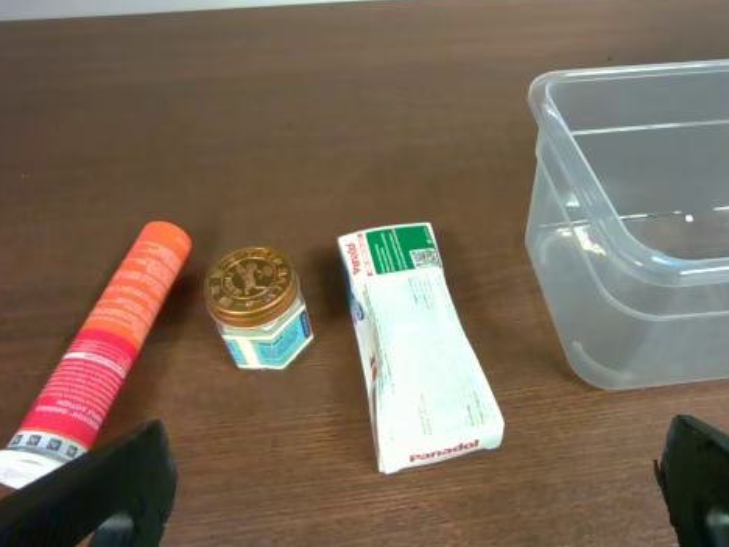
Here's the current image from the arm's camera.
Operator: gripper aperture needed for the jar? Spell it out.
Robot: Thirty-nine millimetres.
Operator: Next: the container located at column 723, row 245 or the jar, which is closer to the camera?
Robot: The jar.
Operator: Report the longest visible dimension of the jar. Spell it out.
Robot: Sixty millimetres.
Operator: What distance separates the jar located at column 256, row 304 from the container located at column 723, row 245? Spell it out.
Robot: Two hundred seventy-two millimetres.
